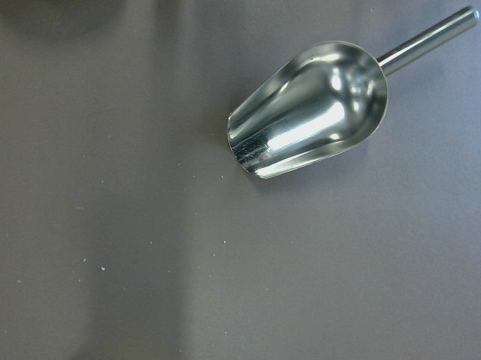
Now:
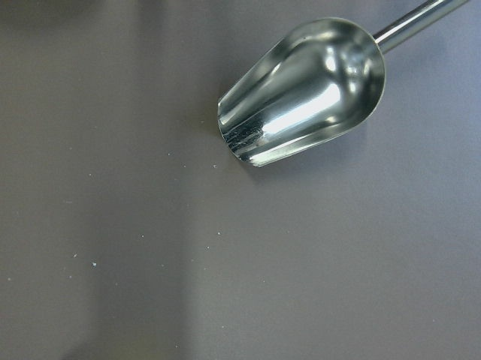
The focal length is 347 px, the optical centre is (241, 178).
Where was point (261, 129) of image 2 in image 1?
[268, 143]
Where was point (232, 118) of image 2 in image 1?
[241, 132]
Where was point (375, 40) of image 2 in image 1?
[378, 63]
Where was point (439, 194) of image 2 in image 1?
[435, 210]
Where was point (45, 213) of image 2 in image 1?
[57, 217]
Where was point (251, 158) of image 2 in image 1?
[257, 171]
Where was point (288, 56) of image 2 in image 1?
[296, 76]
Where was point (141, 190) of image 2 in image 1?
[151, 198]
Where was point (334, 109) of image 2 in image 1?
[338, 126]
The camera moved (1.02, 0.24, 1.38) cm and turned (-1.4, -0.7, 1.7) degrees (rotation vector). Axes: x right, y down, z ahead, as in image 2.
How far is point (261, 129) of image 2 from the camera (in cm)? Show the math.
Match in image 1: (268, 143)
Lens distortion: small
Corrected for the turn = (268, 143) rotated by (1.4, 0.7, -1.7) degrees = (271, 134)
Disparity in x = 271 - 261 = 10 px
Pixels from centre = 271 - 241 = 30 px
Depth = (focal length × move right - pixels from centre × move ahead) / disparity = (347 × 1.02 - 30 × 1.38) / 10 = (353.94 - 41.4) / 10 = 312.54 / 10 = 31.3 cm
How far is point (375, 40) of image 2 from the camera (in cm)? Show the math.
Match in image 1: (378, 63)
Lens distortion: small
Corrected for the turn = (378, 63) rotated by (1.4, 0.7, -1.7) degrees = (380, 49)
Disparity in y = 49 - 40 = 9 px, too small to triangulate
Depth by eye ≈ 28.1 cm
